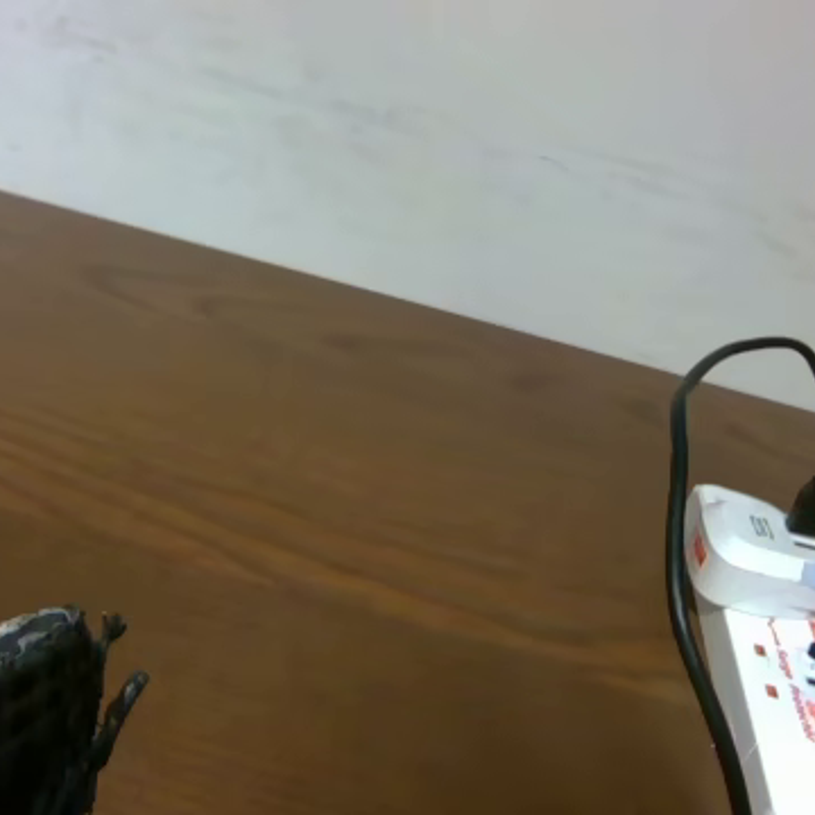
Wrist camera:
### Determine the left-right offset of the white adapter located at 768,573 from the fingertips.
14.0 centimetres right

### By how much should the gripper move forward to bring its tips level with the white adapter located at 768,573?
19.5 centimetres

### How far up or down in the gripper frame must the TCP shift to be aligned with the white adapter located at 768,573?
13.3 centimetres down

